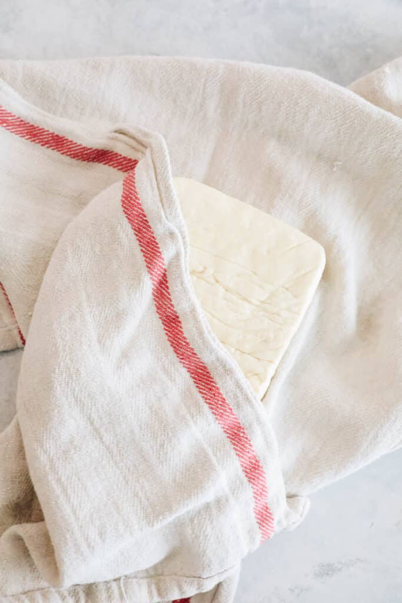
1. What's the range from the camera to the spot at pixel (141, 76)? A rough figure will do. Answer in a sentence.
I'd estimate 0.49 m.
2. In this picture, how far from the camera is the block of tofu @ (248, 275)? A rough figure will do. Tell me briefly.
Somewhere near 0.43 m.
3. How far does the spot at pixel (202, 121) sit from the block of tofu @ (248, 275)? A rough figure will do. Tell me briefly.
Roughly 0.10 m in a straight line.
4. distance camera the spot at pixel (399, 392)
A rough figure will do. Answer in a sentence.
It's 0.43 m away.
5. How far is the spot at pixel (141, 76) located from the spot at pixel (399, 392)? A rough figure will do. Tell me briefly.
Approximately 0.21 m.
